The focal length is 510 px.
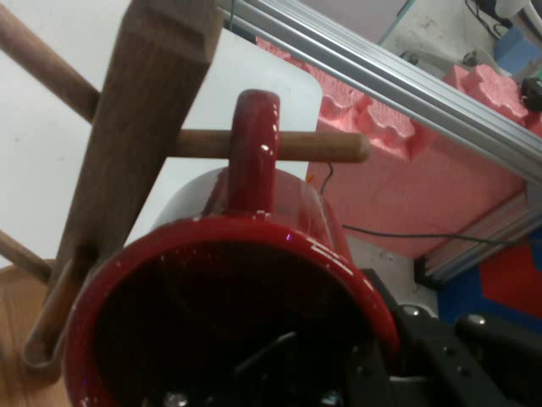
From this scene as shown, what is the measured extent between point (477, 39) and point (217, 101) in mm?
2232

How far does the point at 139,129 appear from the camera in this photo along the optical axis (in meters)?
0.146

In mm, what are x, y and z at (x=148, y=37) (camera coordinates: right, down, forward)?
(-29, -40, 123)

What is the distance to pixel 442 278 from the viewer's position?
1.353 m

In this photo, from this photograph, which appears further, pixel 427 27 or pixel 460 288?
pixel 427 27

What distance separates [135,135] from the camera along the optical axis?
0.148 meters

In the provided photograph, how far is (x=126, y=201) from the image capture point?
0.174 metres

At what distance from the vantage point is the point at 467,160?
3.557 feet

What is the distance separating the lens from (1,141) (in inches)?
17.44

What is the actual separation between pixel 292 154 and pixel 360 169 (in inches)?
41.07

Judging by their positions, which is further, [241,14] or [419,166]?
[419,166]

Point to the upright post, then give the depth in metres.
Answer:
(140, 143), 0.151 metres

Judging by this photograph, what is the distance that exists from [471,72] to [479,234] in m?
0.389

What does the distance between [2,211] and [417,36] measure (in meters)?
2.106

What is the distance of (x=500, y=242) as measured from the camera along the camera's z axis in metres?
1.147

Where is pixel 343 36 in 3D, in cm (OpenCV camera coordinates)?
(12.7, -29.6, 91.2)

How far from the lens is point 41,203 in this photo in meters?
0.429

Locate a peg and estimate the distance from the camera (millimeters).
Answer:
[318,145], 144 millimeters

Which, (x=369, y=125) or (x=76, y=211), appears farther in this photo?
(x=369, y=125)
